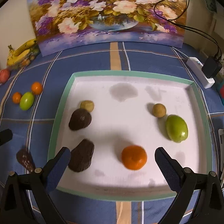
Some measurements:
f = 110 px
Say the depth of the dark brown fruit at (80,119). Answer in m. About 0.162 m
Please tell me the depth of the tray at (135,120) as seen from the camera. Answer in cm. About 18.9 cm
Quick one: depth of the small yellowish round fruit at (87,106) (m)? About 0.184 m
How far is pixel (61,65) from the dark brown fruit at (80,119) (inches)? About 8.8 in
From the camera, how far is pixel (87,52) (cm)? About 30.1 cm
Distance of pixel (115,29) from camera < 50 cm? Yes
